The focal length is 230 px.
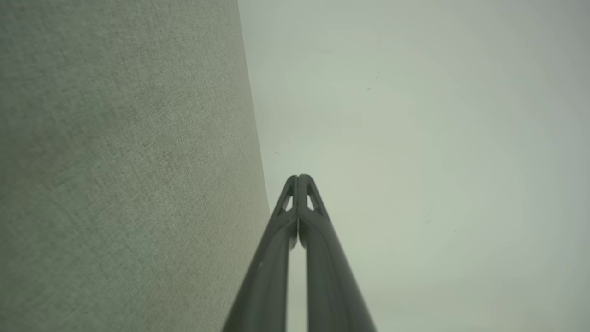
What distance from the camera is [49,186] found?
103 mm
